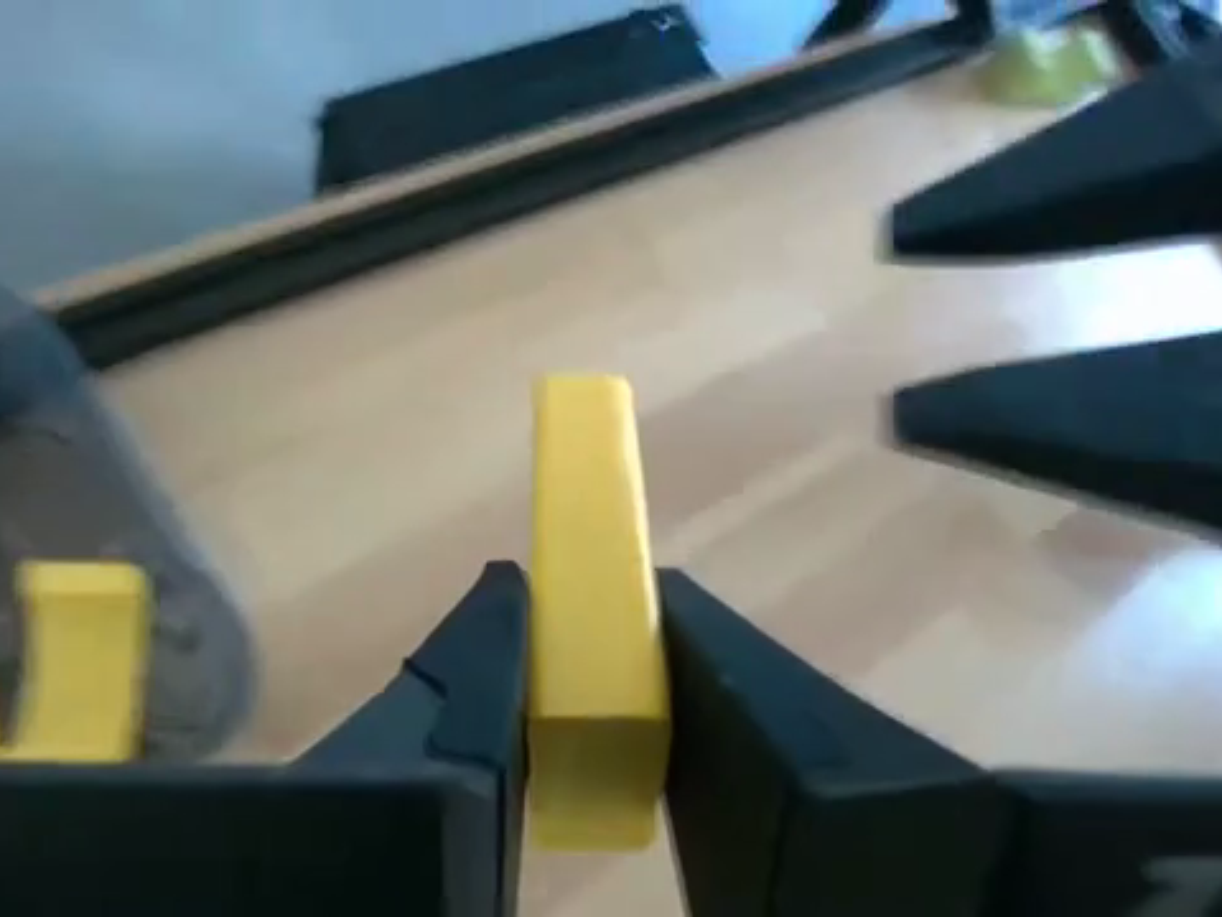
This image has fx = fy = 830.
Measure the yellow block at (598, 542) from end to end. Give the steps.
Physical span ≈ 6.2 cm
Edge pixels: (598, 378), (598, 846)
Span in pixels = 846 - 378 = 468 px
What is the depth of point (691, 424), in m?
0.355
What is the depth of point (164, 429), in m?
0.290
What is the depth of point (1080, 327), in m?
0.442
